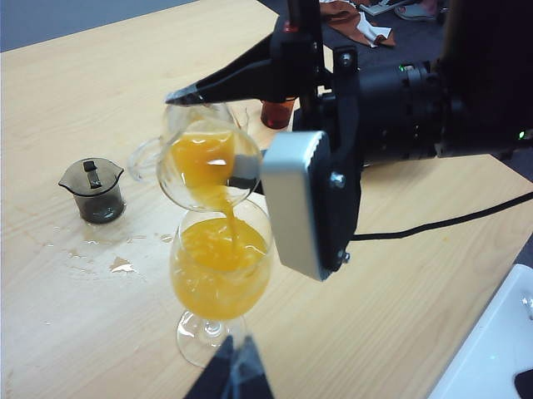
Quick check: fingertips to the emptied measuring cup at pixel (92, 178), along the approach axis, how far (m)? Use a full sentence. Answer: The approach depth from the fingertips to the emptied measuring cup at pixel (92, 178) is about 0.356 metres.
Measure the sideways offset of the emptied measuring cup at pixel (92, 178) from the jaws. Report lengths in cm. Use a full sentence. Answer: With respect to the gripper tips, the lateral displacement of the emptied measuring cup at pixel (92, 178) is 21.8 centimetres left.
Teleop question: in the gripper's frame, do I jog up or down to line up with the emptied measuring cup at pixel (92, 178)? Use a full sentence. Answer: To aim directly at the emptied measuring cup at pixel (92, 178), the end effector must shift, in its own frame, down.
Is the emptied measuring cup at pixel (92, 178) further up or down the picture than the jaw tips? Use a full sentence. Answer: In the picture, the emptied measuring cup at pixel (92, 178) appears further up.
